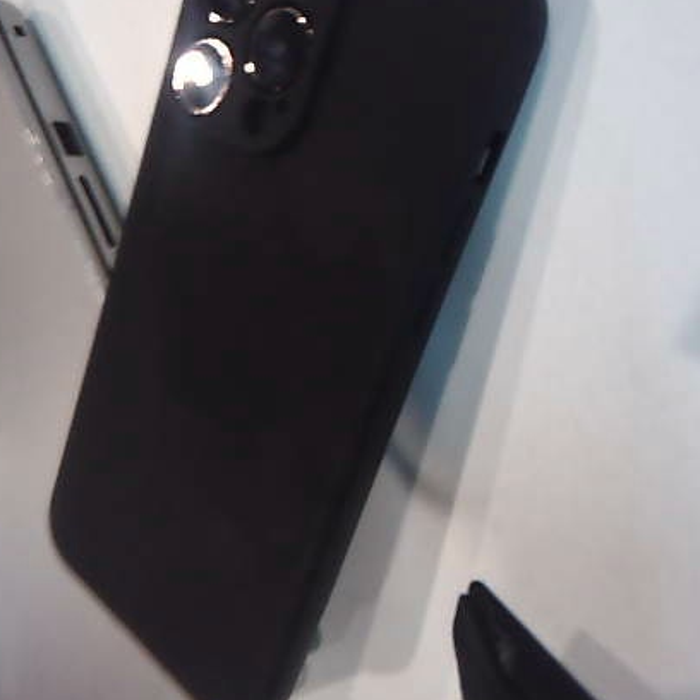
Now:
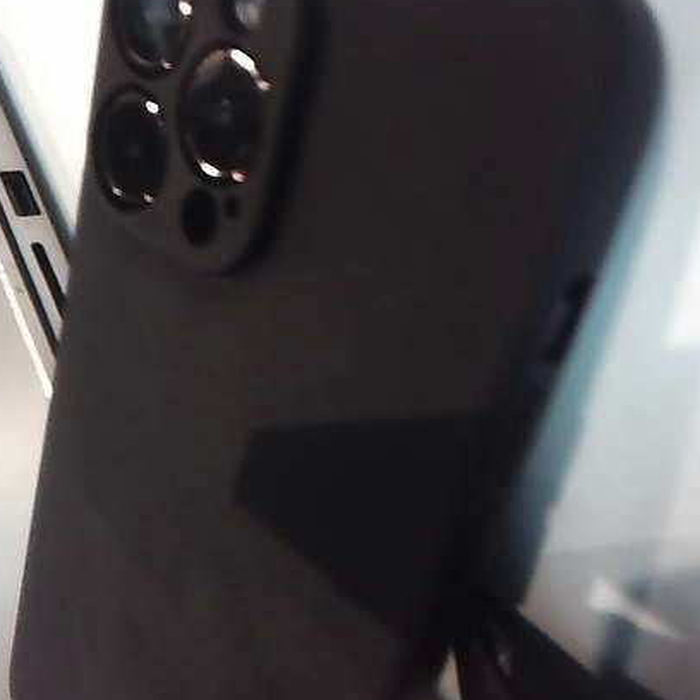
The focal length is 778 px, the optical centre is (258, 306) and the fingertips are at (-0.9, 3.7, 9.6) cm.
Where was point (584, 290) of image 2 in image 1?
[498, 146]
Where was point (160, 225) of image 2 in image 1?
[225, 124]
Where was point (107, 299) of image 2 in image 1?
[174, 184]
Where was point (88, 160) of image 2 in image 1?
[163, 89]
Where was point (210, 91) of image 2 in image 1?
[269, 35]
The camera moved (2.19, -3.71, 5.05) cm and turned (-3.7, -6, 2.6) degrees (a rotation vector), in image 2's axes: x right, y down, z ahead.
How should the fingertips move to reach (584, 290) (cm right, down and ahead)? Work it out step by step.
Same point in image 1: (498, 146)
Lens distortion: small
Without the rotation = (498, 146) rotated by (3.7, 6, -2.6) degrees = (586, 72)
Disparity in y = 72 - 290 = -218 px
Pixels from centre = 72 - 306 = -234 px
Depth = (focal length · move down - pixels from centre · move ahead) / disparity = (778 · (-3.71) - (-234) · 5.05) / (-218) = (-2886.38 - (-1181.7)) / (-218) = -1704.68 / (-218) = 7.8 cm
Right of the camera = (x - centre x) · depth / focal length = (584 - 258) · 7.8 / 778 = 3.3 cm
Down from the camera = (y - centre y) · depth / focal length = (290 - 306) · 7.8 / 778 = -0.2 cm
From the fingertips = (right, down, depth) - fingertips = (3.3, -0.2, 7.8) - (-0.9, 3.7, 9.6) = (4.2, -3.9, -1.8) cm
Is that point where the fingertips would close? no
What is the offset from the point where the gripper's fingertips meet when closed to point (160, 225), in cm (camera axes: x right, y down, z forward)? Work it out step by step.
Same point in image 1: (225, 124)
Lens distortion: small
Without the rotation = (225, 124) rotated by (3.7, 6, -2.6) degrees = (297, 70)
Disparity in y = 70 - 225 = -155 px
Pixels from centre = 70 - 306 = -236 px
Depth = (focal length · move down - pixels from centre · move ahead) / disparity = (778 · (-3.71) - (-236) · 5.05) / (-155) = (-2886.38 - (-1191.8)) / (-155) = -1694.58 / (-155) = 10.9 cm
Right of the camera = (x - centre x) · depth / focal length = (160 - 258) · 10.9 / 778 = -1.4 cm
Down from the camera = (y - centre y) · depth / focal length = (225 - 306) · 10.9 / 778 = -1.1 cm
From the fingertips = (right, down, depth) - fingertips = (-1.4, -1.1, 10.9) - (-0.9, 3.7, 9.6) = (-0.5, -4.8, 1.3) cm
Is that point where the fingertips would close? no
